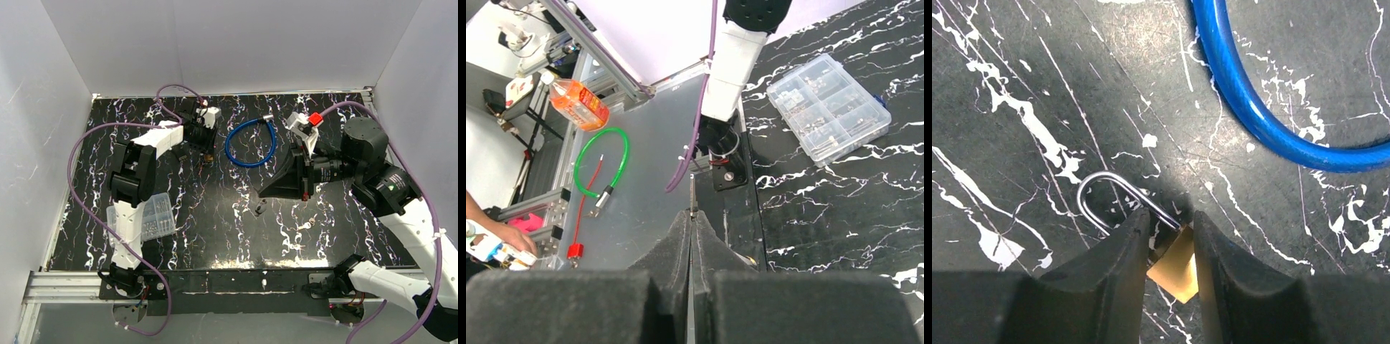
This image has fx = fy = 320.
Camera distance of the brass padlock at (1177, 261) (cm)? 14.2 cm
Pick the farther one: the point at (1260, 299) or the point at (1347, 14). the point at (1347, 14)
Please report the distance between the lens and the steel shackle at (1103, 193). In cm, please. 14.5 cm
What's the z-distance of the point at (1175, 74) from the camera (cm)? 13.8 cm
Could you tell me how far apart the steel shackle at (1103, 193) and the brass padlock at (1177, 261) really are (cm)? 4.5 cm
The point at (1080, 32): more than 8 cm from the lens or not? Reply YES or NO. YES
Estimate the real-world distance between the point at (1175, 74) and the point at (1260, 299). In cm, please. 11.2 cm
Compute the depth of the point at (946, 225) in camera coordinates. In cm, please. 13.6 cm
